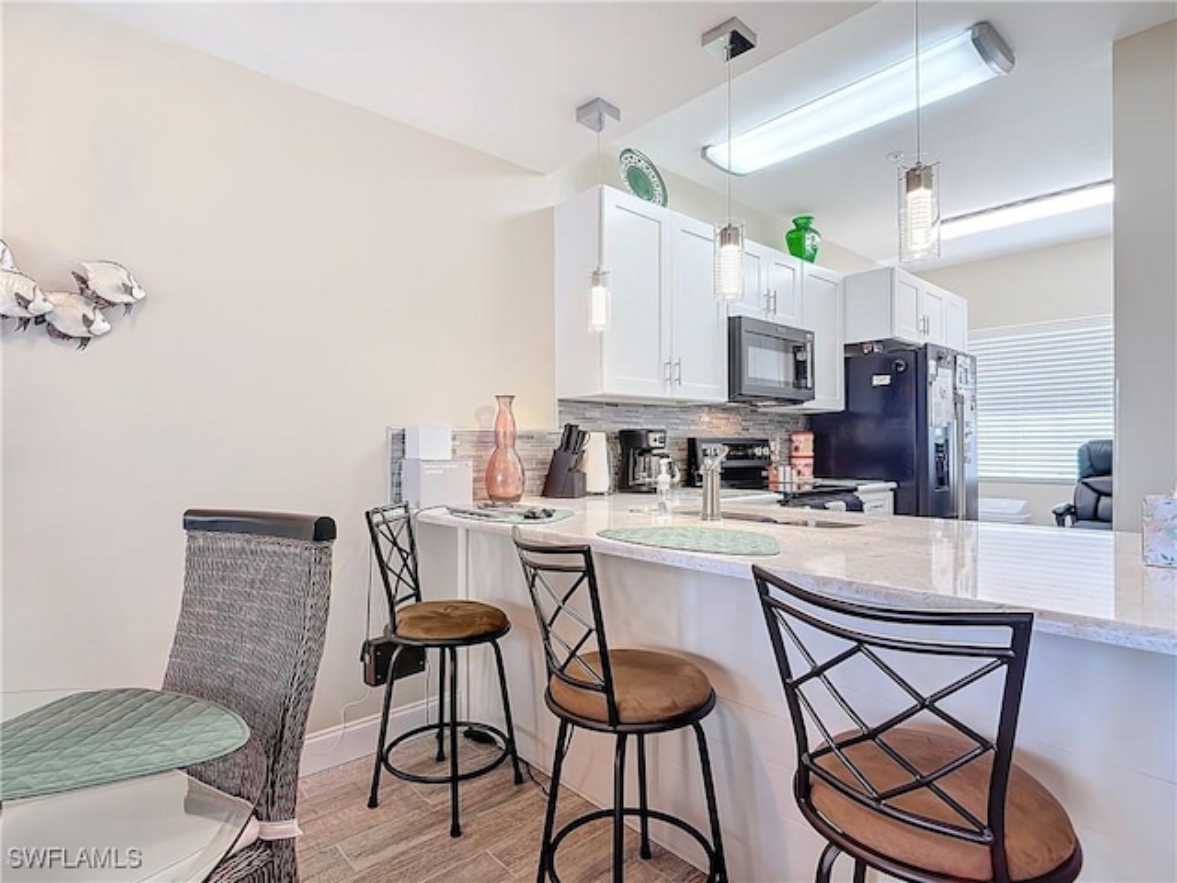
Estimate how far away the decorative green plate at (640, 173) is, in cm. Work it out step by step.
Endpoints: (627, 147), (661, 206)
Physical size ≈ 35.6 cm
Size in pixels = sqrt((661 - 627)^2 + (206 - 147)^2) = 68 px
Focal length ≈ 650 px
Depth = focal length * physical size / size in pixels = 650 * 35.6 / 68 = 340.3 cm
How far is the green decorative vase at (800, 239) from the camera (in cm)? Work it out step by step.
Endpoints: (803, 214), (803, 261)
Physical size ≈ 31.0 cm
Size in pixels = 261 - 214 = 47 px
Depth = focal length * physical size / size in pixels = 650 * 31.0 / 47 = 428.7 cm
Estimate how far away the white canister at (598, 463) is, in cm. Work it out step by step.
Endpoints: (596, 431), (596, 494)
Physical size ≈ 31.0 cm
Size in pixels = 494 - 431 = 63 px
Depth = focal length * physical size / size in pixels = 650 * 31.0 / 63 = 319.8 cm
